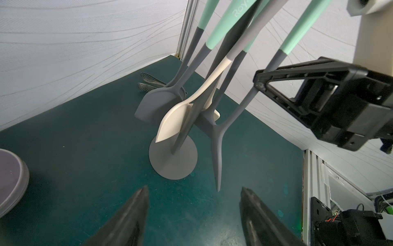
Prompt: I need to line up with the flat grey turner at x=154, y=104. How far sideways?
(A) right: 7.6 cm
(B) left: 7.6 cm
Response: (B) left: 7.6 cm

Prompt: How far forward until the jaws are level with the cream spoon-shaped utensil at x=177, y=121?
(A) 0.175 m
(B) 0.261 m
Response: (A) 0.175 m

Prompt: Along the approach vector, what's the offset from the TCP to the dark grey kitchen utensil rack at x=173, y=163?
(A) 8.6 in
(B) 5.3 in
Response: (A) 8.6 in

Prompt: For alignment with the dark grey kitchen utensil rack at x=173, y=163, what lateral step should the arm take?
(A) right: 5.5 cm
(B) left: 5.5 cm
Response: (B) left: 5.5 cm

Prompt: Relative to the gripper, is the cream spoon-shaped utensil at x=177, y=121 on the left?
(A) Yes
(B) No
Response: (A) Yes

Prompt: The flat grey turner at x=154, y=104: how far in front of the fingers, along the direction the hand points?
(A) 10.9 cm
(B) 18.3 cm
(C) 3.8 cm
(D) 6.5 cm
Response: (B) 18.3 cm

